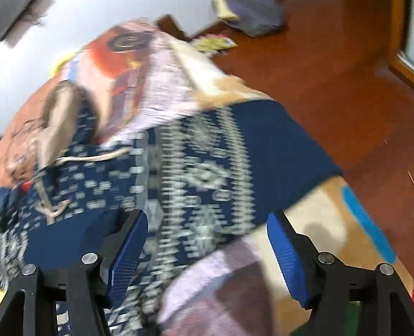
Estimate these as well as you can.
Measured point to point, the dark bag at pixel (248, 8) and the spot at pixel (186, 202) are 1229 mm apart.
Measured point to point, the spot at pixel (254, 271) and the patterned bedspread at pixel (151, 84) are 366 mm apart.
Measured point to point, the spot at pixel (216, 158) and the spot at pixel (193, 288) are 121 mm apart.
